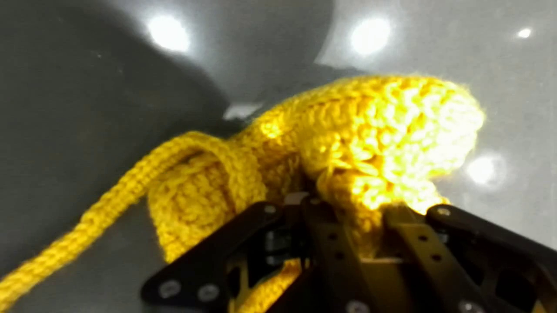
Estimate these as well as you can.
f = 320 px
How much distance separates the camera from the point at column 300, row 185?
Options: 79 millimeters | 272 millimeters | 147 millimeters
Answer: 147 millimeters
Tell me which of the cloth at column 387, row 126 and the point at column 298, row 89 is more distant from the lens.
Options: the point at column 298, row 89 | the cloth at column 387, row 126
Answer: the point at column 298, row 89
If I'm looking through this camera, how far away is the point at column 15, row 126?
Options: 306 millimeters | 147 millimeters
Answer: 147 millimeters
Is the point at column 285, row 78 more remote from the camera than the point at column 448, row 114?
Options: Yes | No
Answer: Yes
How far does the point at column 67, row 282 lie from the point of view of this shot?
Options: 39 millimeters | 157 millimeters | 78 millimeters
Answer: 157 millimeters
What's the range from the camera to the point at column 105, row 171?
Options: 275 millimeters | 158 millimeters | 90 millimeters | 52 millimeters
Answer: 158 millimeters
